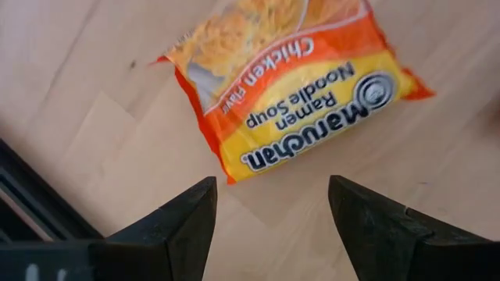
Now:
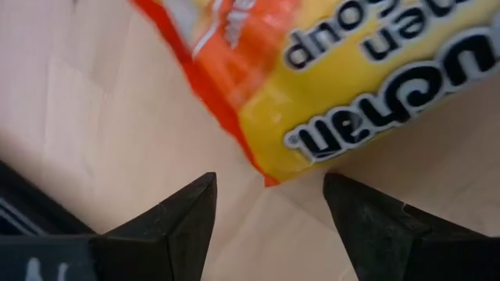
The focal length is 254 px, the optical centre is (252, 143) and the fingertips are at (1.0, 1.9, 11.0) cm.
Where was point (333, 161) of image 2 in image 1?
[261, 172]
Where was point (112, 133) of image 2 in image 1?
[131, 145]
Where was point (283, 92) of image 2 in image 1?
[243, 137]
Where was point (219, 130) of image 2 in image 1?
[207, 149]
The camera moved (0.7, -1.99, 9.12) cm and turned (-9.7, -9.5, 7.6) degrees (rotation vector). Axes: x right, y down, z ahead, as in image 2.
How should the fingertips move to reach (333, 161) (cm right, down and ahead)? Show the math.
In image 1: (261, 172)
Lens distortion: small
Corrected for the turn = (261, 172) rotated by (9.7, 9.5, -7.6) degrees = (305, 125)
Shift in y = 125 - 161 = -36 px
Pixels from centre = 125 - 143 = -18 px
Depth = (focal length * move down - pixels from centre * move ahead) / shift = (254 * (-1.99) - (-18) * 9.12) / (-36) = (-505.46 - (-164.16)) / (-36) = -341.3 / (-36) = 9.5 cm
Right of the camera = (x - centre x) * depth / focal length = (333 - 252) * 9.5 / 254 = 3.0 cm
Down from the camera = (y - centre y) * depth / focal length = (161 - 143) * 9.5 / 254 = 0.7 cm
Offset = (right, down, depth) - fingertips = (3.0, 0.7, 9.5) - (1.0, 1.9, 11.0) = (2.0, -1.2, -1.5) cm
Would closing now pinch that exact spot? maybe
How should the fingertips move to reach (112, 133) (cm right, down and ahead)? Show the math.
In image 1: (131, 145)
Lens distortion: small
Corrected for the turn = (131, 145) rotated by (9.7, 9.5, -7.6) degrees = (177, 115)
Shift in x = 177 - 112 = 65 px
Pixels from centre = 177 - 252 = -75 px
Depth = (focal length * move right - pixels from centre * move ahead) / shift = (254 * 0.7 - (-75) * 9.12) / 65 = (177.8 - (-684)) / 65 = 861.8 / 65 = 13.3 cm
Right of the camera = (x - centre x) * depth / focal length = (112 - 252) * 13.3 / 254 = -7.3 cm
Down from the camera = (y - centre y) * depth / focal length = (133 - 143) * 13.3 / 254 = -0.5 cm
Offset = (right, down, depth) - fingertips = (-7.3, -0.5, 13.3) - (1.0, 1.9, 11.0) = (-8.3, -2.4, 2.3) cm
Would closing now pinch that exact spot? no
